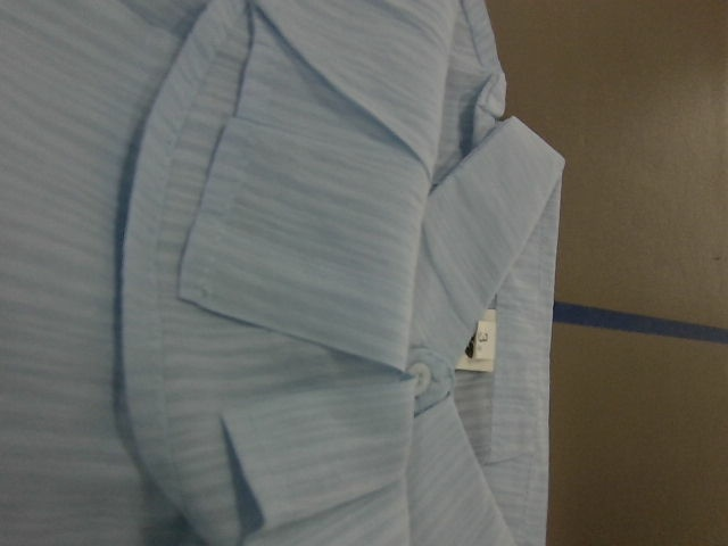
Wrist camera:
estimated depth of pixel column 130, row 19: 14 centimetres.
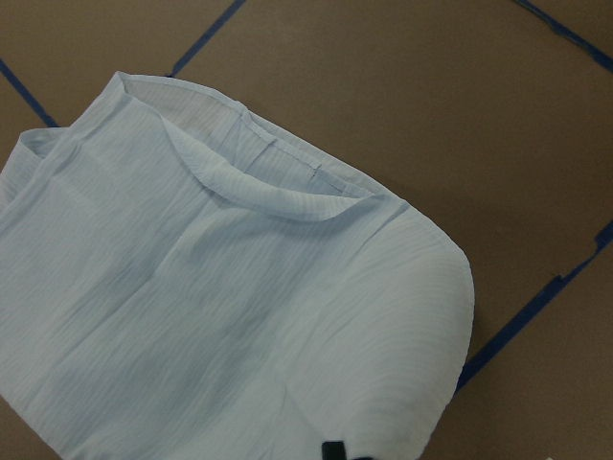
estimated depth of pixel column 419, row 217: 36 centimetres.
